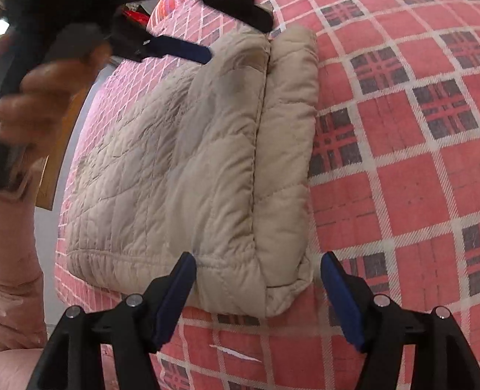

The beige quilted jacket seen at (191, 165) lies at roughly 0.15 m from the camera.
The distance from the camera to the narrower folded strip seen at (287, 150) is 0.12 m.
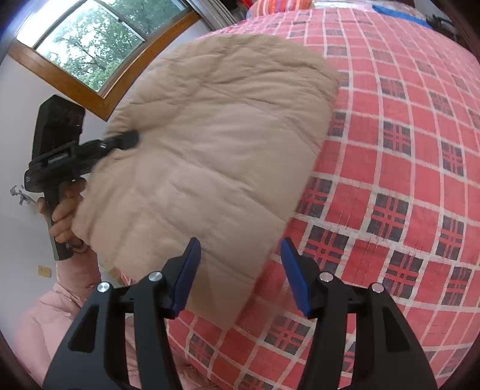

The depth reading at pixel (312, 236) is 0.20 m.
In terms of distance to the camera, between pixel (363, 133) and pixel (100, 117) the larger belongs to pixel (100, 117).
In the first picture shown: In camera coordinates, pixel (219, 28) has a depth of 0.29 m.
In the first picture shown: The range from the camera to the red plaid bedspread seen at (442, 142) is 0.10 m.
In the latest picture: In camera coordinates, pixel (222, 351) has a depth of 0.20 m.
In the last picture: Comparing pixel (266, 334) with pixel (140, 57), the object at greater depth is pixel (140, 57).
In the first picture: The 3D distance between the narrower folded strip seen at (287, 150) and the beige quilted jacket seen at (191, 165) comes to 0.06 m.
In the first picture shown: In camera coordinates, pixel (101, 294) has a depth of 0.31 m.
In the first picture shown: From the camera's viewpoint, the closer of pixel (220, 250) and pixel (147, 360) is pixel (147, 360).
